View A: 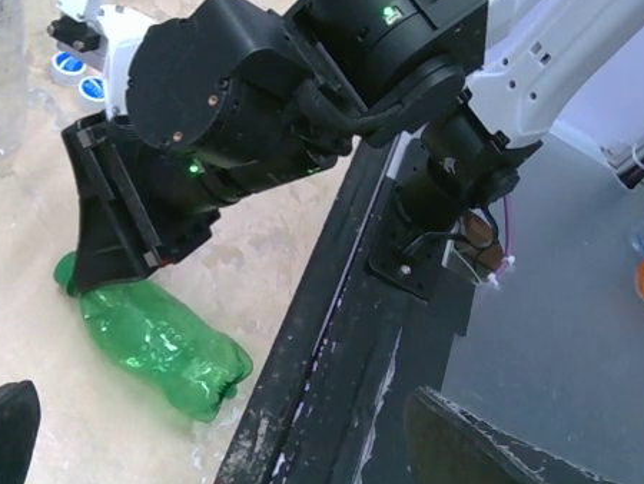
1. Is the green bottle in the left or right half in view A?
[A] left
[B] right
A
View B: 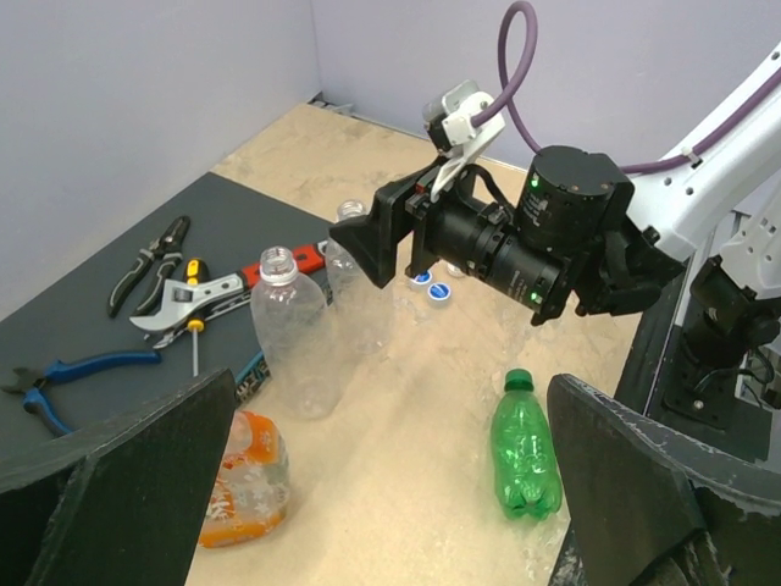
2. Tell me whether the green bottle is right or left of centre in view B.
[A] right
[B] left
A
